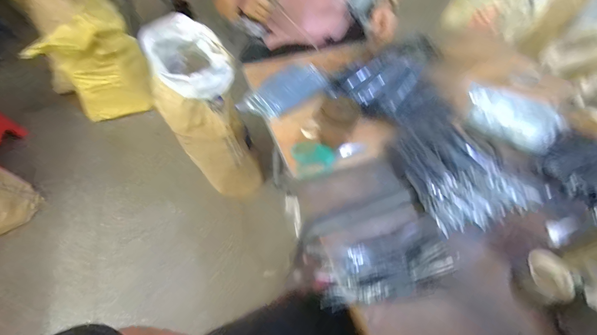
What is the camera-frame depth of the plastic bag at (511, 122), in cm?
69.8
